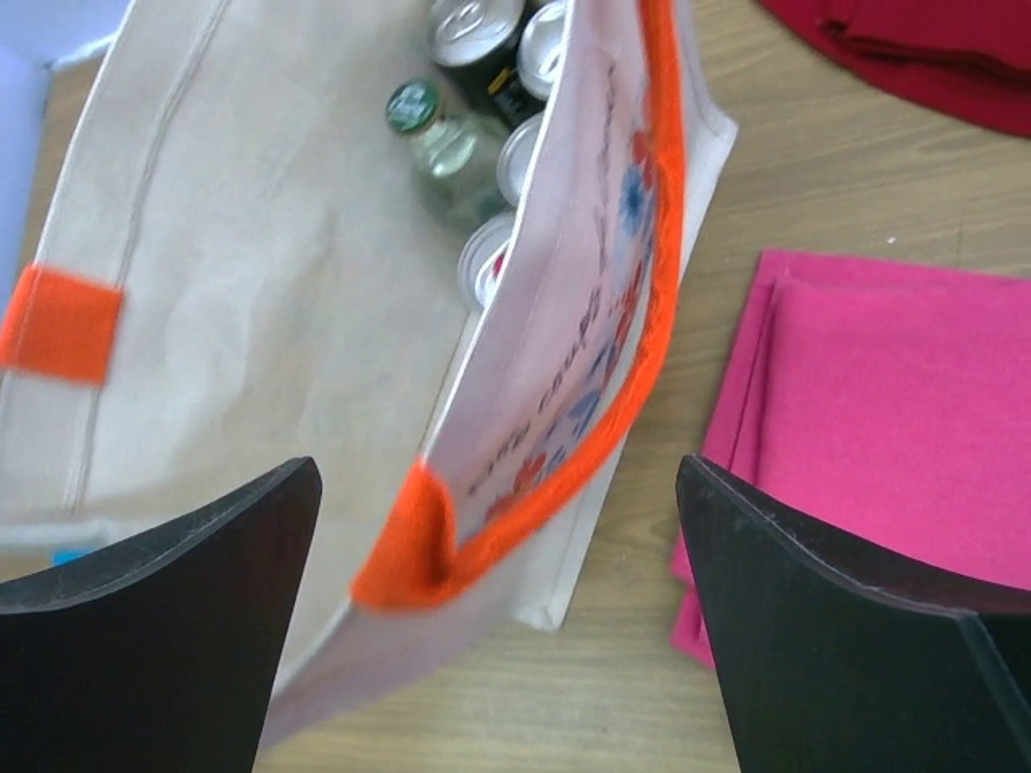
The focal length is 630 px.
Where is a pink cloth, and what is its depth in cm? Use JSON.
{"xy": [881, 363], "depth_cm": 31.6}
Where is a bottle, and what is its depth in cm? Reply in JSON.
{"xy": [456, 148], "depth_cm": 30.7}
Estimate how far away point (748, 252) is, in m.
0.39
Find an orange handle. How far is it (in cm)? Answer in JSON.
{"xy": [416, 567], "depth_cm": 15.8}
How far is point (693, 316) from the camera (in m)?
0.39
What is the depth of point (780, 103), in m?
0.40
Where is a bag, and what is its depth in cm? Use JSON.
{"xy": [237, 301], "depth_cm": 29.4}
